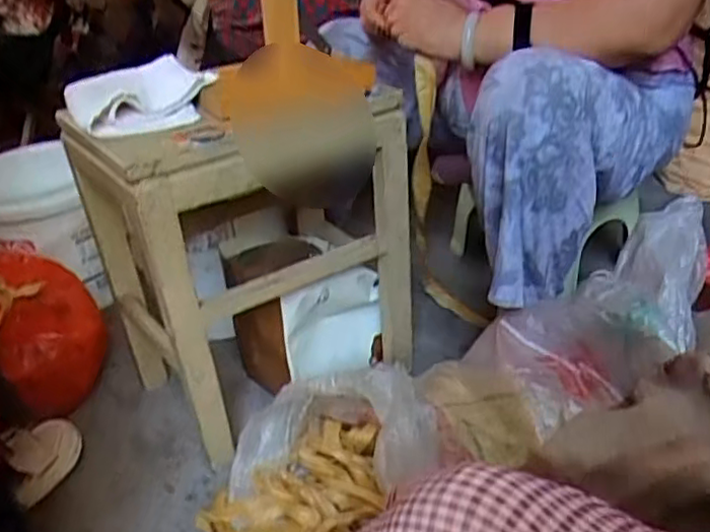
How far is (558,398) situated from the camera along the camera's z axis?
2.500 ft

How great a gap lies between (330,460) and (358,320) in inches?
9.24

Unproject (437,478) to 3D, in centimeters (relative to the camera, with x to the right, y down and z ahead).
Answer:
(4.9, 12.6, 40.3)

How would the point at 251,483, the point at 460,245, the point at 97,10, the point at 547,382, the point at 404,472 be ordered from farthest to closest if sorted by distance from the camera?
the point at 97,10 → the point at 460,245 → the point at 251,483 → the point at 547,382 → the point at 404,472

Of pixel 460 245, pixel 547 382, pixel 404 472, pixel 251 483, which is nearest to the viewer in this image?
pixel 404 472

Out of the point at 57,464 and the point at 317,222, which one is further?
the point at 317,222

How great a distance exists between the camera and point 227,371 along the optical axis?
1126 mm

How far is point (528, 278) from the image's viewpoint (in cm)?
88.7

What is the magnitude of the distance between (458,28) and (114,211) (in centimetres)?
49.0

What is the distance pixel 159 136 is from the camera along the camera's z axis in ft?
2.384

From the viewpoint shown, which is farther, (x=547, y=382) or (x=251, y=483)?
(x=251, y=483)

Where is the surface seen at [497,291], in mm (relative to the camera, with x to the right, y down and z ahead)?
(172, 31, 821)

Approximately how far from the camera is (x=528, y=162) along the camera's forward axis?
76.3 cm

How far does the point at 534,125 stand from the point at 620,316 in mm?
243

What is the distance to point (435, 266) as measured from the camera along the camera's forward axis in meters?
1.422

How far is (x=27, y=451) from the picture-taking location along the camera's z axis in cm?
88.2

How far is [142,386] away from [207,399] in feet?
0.842

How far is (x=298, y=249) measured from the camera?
3.367 feet

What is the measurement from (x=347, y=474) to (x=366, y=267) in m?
0.283

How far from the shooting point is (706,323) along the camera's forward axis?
2.622ft

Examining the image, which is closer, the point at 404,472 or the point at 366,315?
the point at 404,472

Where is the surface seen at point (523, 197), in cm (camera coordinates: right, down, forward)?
(19.4, -7.9, 78.4)

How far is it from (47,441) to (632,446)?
0.724 metres
